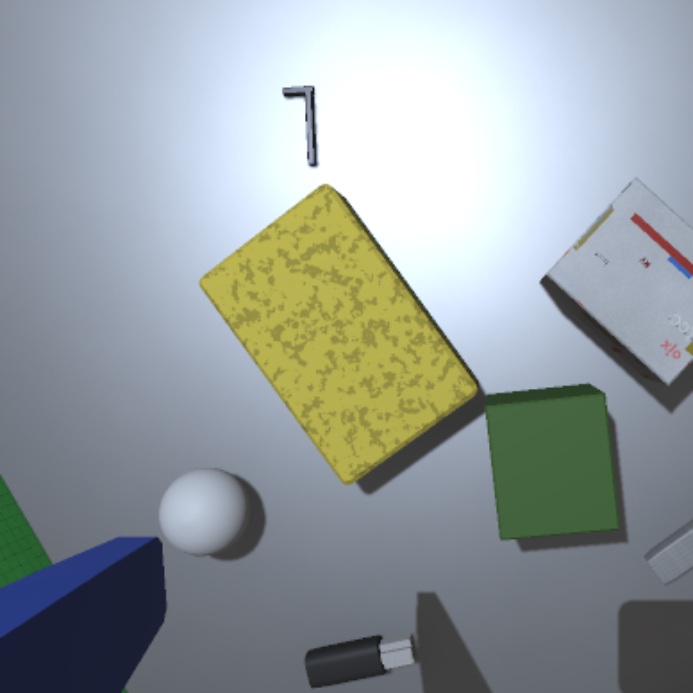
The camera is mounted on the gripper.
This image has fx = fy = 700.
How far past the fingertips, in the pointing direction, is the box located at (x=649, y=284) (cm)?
14.9 cm
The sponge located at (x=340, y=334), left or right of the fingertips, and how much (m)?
0.045 m left
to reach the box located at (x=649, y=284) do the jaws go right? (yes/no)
yes
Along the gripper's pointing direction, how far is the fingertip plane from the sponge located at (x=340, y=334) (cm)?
17.6 cm
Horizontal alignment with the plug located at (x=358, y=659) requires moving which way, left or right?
left
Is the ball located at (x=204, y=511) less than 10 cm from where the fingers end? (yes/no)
no
